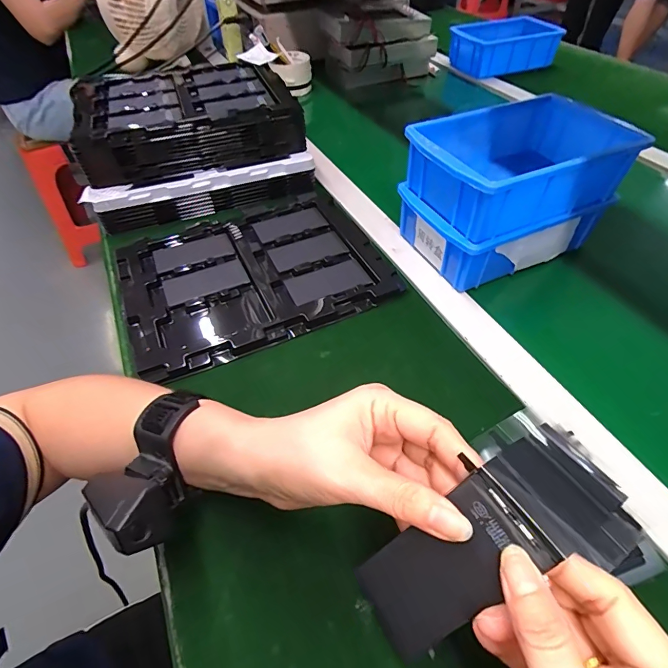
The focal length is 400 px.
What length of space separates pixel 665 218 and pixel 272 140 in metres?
0.498

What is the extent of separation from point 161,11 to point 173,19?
0.100 feet

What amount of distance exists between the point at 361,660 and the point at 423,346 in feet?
0.830

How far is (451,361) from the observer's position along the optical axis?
1.273 ft

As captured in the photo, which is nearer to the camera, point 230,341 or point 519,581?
point 519,581

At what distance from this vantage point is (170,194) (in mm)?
503

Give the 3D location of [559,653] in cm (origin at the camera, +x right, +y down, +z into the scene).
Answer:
(7.5, 10.7, 13.4)

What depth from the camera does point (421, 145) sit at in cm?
38.5

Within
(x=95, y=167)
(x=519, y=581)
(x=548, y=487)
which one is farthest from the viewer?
(x=95, y=167)

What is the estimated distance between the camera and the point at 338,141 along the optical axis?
2.734 ft

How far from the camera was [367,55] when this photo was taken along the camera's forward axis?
0.761m

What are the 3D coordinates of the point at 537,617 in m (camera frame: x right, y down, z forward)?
(0.073, 0.102, 0.143)

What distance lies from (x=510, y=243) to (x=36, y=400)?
431mm

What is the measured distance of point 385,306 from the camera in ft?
1.365

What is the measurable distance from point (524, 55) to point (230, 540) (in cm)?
103.3

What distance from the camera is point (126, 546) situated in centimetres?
20.4

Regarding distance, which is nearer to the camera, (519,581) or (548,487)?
(519,581)

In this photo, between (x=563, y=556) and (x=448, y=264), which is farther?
(x=448, y=264)

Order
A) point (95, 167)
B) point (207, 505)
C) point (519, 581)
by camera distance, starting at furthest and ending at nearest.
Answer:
1. point (95, 167)
2. point (207, 505)
3. point (519, 581)

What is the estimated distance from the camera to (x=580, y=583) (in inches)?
6.19

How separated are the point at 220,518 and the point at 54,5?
1537 mm

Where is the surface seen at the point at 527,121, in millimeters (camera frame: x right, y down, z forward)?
(221, -243, 456)

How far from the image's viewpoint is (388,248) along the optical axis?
19.04 inches
